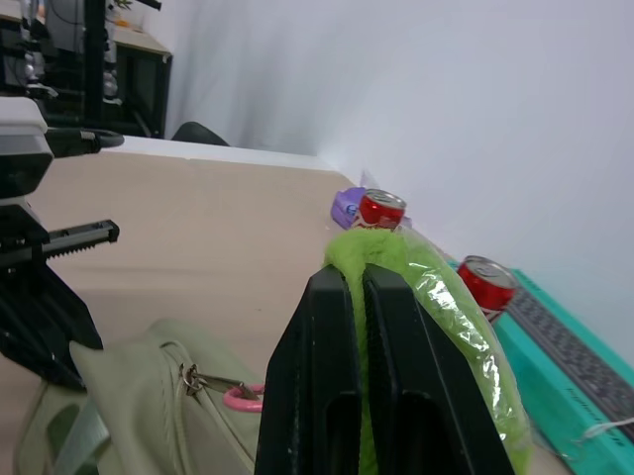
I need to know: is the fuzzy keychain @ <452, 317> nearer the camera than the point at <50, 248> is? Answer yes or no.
Yes.
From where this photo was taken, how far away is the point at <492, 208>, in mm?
631 mm.
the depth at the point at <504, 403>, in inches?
3.3 in.
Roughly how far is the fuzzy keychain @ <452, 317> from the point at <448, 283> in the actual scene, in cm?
1.0 cm.
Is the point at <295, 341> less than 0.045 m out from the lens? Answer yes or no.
No.
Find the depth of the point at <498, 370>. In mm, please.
86 mm.
